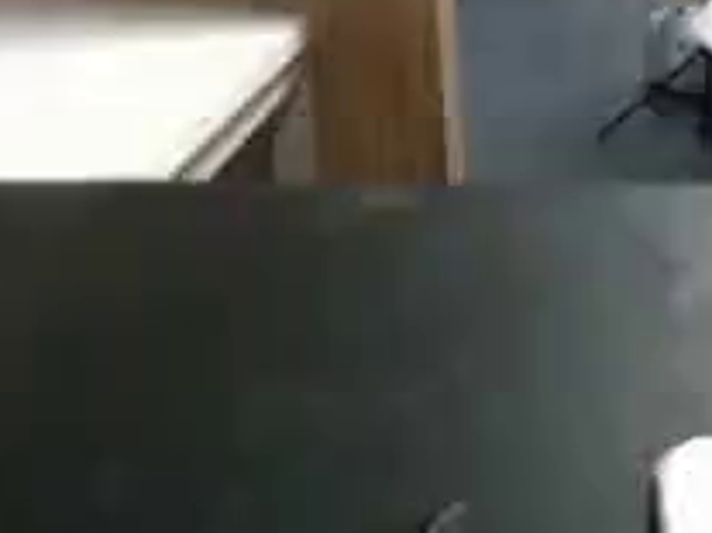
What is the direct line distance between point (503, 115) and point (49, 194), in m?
Approximately 3.335 meters
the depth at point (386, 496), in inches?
Approximately 13.2 inches
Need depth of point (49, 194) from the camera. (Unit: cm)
Approximately 60.5 centimeters
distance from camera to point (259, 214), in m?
Approximately 0.563 meters
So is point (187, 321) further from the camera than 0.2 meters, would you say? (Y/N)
Y
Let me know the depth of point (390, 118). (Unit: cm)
Approximately 112.1 centimeters
